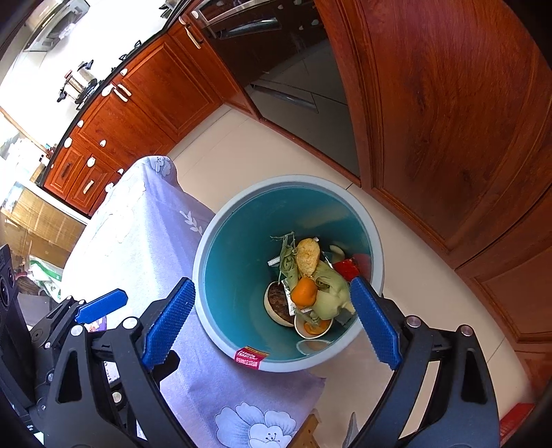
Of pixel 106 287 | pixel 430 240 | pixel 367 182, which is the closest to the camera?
pixel 106 287

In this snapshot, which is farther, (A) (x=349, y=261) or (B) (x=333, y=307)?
(A) (x=349, y=261)

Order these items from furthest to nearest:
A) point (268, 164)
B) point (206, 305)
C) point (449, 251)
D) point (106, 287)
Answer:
point (268, 164)
point (449, 251)
point (106, 287)
point (206, 305)

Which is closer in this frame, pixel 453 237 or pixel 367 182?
pixel 453 237

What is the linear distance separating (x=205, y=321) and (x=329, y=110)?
0.470 metres

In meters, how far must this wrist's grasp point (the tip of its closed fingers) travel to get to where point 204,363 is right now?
0.160

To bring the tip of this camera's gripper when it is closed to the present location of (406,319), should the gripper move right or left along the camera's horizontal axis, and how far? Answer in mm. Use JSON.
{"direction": "right", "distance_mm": 53}

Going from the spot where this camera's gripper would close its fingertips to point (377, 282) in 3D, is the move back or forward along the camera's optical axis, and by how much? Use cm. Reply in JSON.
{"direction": "forward", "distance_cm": 4.1}

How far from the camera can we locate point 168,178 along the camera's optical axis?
50.3 centimetres

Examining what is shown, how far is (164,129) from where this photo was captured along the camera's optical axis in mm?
1118

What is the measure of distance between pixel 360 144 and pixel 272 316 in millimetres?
397

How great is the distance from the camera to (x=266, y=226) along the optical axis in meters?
0.343

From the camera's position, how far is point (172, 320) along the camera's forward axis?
0.081 meters

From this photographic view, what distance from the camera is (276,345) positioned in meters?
0.274

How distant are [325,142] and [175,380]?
0.642 meters

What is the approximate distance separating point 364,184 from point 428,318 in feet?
1.414

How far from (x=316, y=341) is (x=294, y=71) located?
54.3cm

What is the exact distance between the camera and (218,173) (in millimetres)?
1019

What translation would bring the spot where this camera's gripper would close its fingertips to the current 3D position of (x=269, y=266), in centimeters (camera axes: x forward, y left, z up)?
(27.5, 0.8, -5.0)

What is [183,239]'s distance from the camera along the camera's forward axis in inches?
14.05

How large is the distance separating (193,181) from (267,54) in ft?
2.698

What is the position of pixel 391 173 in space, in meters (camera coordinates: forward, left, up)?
(0.407, -0.259, 0.108)

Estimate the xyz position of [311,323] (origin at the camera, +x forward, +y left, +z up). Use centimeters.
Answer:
(31.9, -6.2, -16.7)

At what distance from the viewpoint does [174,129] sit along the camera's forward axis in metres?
1.156

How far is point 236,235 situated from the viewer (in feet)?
1.044

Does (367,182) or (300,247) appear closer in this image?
(300,247)

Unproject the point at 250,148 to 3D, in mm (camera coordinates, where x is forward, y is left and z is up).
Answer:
(1000, 111, 367)
